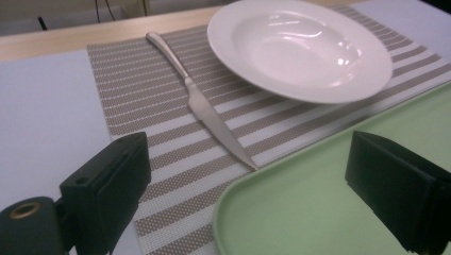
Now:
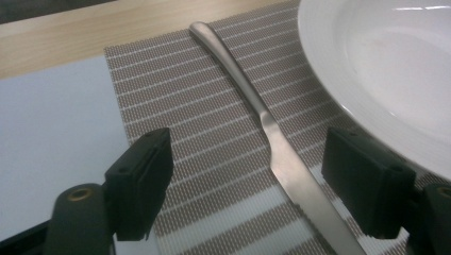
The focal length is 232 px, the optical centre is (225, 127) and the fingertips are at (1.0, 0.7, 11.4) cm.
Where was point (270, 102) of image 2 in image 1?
[193, 74]
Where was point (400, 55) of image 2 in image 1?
[279, 50]
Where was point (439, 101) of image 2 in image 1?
[300, 71]
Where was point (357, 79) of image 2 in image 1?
[249, 61]
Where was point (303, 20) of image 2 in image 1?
[211, 30]
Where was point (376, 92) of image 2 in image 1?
[260, 68]
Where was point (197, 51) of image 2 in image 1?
[150, 48]
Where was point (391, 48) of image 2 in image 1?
[275, 47]
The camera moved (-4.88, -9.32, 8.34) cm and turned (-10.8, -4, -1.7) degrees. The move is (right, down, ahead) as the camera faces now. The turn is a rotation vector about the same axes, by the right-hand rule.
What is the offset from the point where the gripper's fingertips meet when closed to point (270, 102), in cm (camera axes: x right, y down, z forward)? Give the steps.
In image 1: (193, 74)
Lens distortion: small
Without the rotation = (193, 74) rotated by (10.8, 4, 1.7) degrees = (210, 25)
Parallax in y = 25 - 102 = -77 px
Pixels from centre = 25 - 127 = -102 px
Depth = (focal length * move down - pixels from centre * move ahead) / parallax = (232 * (-9.32) - (-102) * 8.34) / (-77) = (-2162.24 - (-850.68)) / (-77) = -1311.56 / (-77) = 17.0 cm
Right of the camera = (x - centre x) * depth / focal length = (270 - 225) * 17.0 / 232 = 3.3 cm
Down from the camera = (y - centre y) * depth / focal length = (102 - 127) * 17.0 / 232 = -1.8 cm
Offset = (right, down, depth) - fingertips = (3.3, -1.8, 17.0) - (1.0, 0.7, 11.4) = (2.3, -2.5, 5.6) cm
Would the fingertips close on that exact spot? no
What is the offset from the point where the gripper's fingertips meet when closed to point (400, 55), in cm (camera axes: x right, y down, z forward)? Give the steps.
In image 1: (279, 50)
Lens distortion: small
Without the rotation = (279, 50) rotated by (10.8, 4, 1.7) degrees = (305, -3)
Parallax in x = 305 - 400 = -95 px
Pixels from centre = 305 - 225 = 80 px
Depth = (focal length * move right - pixels from centre * move ahead) / parallax = (232 * (-4.88) - 80 * 8.34) / (-95) = (-1132.16 - 667.2) / (-95) = -1799.36 / (-95) = 18.9 cm
Right of the camera = (x - centre x) * depth / focal length = (400 - 225) * 18.9 / 232 = 14.3 cm
Down from the camera = (y - centre y) * depth / focal length = (55 - 127) * 18.9 / 232 = -5.9 cm
Offset = (right, down, depth) - fingertips = (14.3, -5.9, 18.9) - (1.0, 0.7, 11.4) = (13.3, -6.6, 7.5) cm
Would the fingertips close on that exact spot? no
